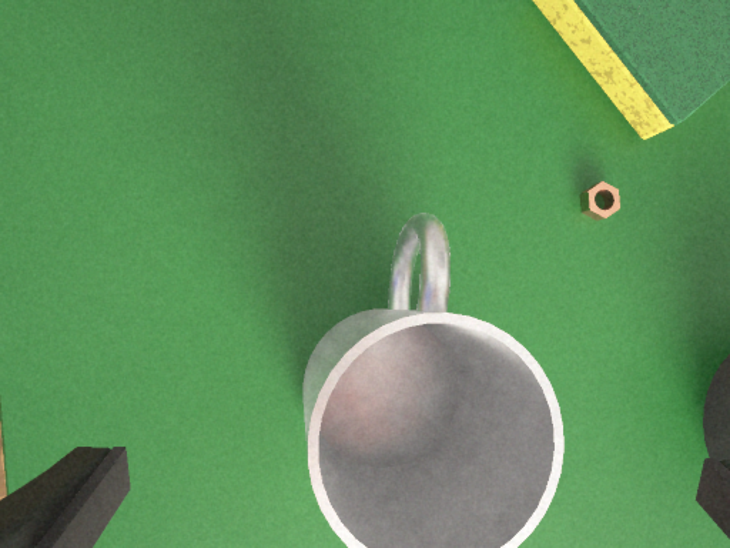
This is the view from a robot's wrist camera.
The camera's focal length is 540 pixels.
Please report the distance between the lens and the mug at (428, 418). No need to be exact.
I'd estimate 25 centimetres.
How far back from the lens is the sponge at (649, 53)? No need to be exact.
It's 25 centimetres away.
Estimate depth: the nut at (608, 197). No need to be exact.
Estimated at 27 centimetres.
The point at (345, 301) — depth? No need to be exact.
The camera is 25 centimetres from the point at (345, 301).
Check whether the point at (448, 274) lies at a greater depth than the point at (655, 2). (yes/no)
No.
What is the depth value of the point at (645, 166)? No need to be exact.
It's about 28 centimetres away.
